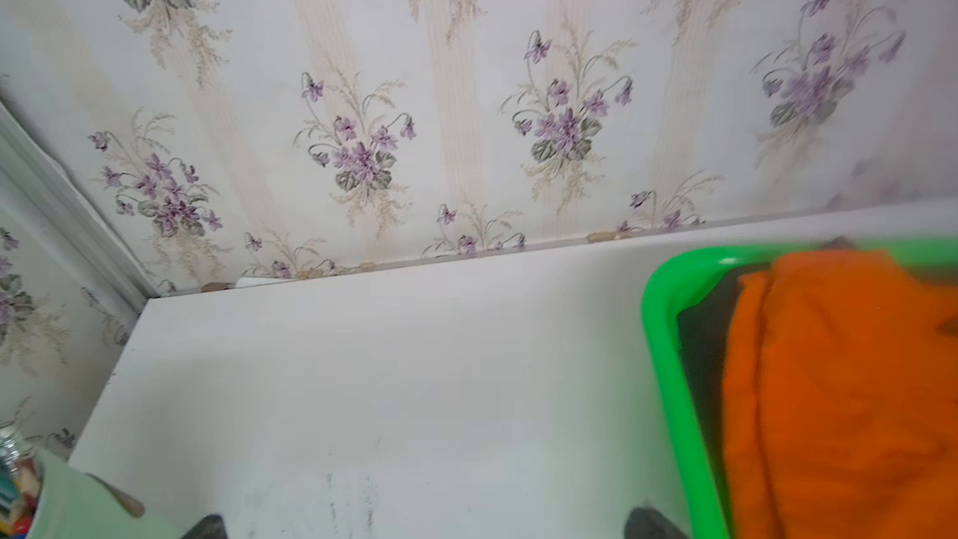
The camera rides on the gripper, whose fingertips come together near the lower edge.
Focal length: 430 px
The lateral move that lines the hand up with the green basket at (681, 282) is 18.3 cm right.
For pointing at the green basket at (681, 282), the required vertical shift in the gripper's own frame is down.
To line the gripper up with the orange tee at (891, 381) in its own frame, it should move 29.1 cm right and 8.5 cm down.
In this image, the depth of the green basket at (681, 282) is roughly 31.7 cm.
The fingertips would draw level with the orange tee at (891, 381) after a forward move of 15.5 cm.
